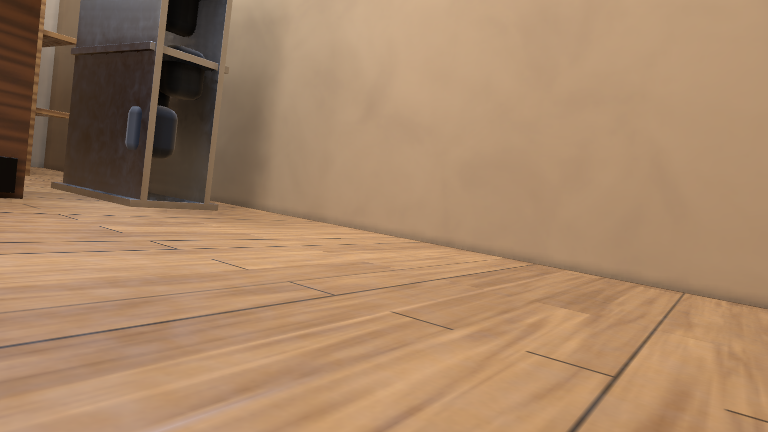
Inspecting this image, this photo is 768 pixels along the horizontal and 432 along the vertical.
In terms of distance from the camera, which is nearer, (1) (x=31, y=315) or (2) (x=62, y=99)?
(1) (x=31, y=315)

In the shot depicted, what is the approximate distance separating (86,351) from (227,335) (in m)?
0.157

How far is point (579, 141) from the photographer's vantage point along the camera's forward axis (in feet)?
6.048

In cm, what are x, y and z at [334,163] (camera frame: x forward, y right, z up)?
(246.8, -23.5, 25.0)

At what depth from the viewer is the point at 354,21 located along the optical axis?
95.46 inches

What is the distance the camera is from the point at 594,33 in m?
1.825

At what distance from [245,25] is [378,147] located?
1164 millimetres

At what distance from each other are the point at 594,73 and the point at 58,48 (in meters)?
4.052

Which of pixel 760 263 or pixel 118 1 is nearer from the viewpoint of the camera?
pixel 760 263

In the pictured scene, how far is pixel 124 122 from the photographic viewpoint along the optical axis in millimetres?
2142

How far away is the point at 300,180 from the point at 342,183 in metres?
0.268

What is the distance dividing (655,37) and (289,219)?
64.22 inches

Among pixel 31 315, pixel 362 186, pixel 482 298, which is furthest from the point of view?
pixel 362 186

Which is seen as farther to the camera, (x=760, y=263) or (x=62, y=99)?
(x=62, y=99)

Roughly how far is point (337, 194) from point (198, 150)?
657 millimetres

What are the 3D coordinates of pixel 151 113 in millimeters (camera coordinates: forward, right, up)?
(2051, -919, 405)

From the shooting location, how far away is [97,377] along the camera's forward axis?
476mm

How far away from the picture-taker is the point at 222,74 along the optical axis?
7.534 ft

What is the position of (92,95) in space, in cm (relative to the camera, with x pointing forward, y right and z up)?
(229.3, -128.8, 53.2)

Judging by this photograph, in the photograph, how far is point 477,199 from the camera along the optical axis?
6.741ft

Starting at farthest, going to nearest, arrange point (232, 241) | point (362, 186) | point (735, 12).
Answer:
point (362, 186) → point (735, 12) → point (232, 241)

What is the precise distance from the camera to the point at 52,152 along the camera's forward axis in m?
4.062

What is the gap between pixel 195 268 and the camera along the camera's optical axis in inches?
40.26
